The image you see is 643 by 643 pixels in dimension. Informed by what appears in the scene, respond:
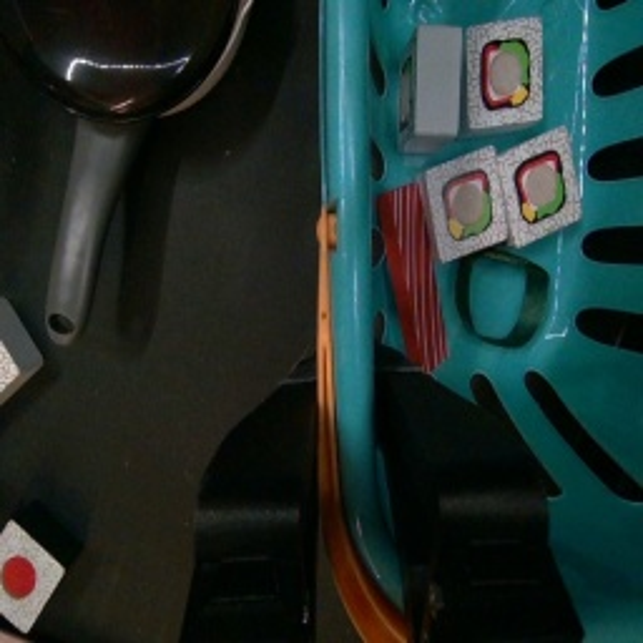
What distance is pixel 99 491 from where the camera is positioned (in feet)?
0.800

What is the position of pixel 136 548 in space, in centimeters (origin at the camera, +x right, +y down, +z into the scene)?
(-11.6, 10.7, 24.7)

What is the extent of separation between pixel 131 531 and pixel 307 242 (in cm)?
17.4

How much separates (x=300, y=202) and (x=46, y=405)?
18.1 cm

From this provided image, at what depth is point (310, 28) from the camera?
8.56 inches

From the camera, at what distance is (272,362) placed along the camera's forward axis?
0.235 metres

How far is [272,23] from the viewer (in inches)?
8.56

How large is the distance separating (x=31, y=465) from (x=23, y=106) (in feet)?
0.528

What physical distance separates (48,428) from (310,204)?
19.0 cm

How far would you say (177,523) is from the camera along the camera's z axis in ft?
0.805

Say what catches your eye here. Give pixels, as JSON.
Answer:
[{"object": "black pan", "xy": [126, 64]}]

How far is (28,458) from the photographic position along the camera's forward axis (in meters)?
0.242

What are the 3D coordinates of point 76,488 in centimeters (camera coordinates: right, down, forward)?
(-15.3, 7.8, 24.4)

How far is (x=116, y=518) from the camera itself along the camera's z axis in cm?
24.5

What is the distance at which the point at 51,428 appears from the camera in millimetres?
240
